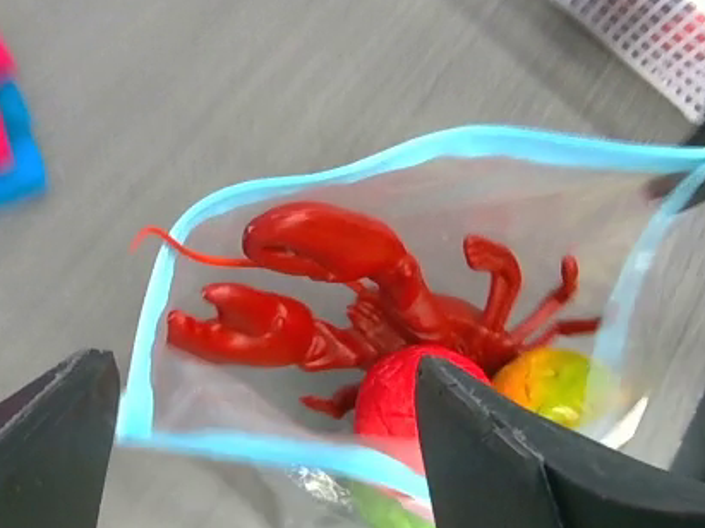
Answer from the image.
Say whether pixel (x=640, y=9) is located less than 900 millimeters from the camera that shot this. Return JSON.

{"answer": true}

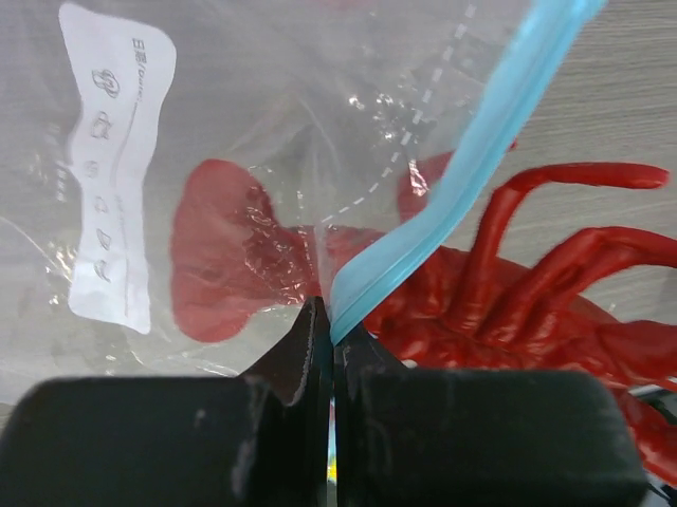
Say whether pixel (x=287, y=446) is located less than 30 millimeters from the camera that shot this. Return JSON.

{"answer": false}

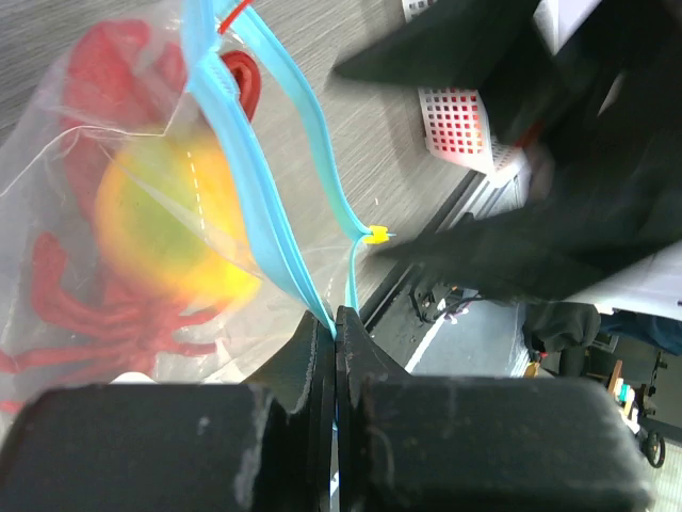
Say whether pixel (x=556, y=154) is located less than 80 millimeters from the camera that shot this. Return JSON.

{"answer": false}

